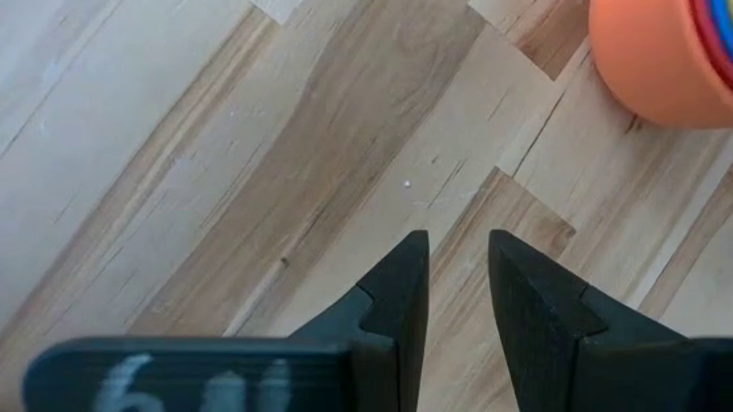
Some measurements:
Prompt: By how much, and which way, is the orange cup at pixel (x=663, y=79) off to the side of the gripper? Use mm. Digits only. Use signs: + is right.
Response: 62

Prompt: Gripper vs the orange cup at pixel (x=663, y=79) in the camera picture: move up or move down to point straight at it?
Response: up

Prompt: Tell me how much farther the gripper must advance to line up with the orange cup at pixel (x=663, y=79). Use mm. Digits only.
Response: 36

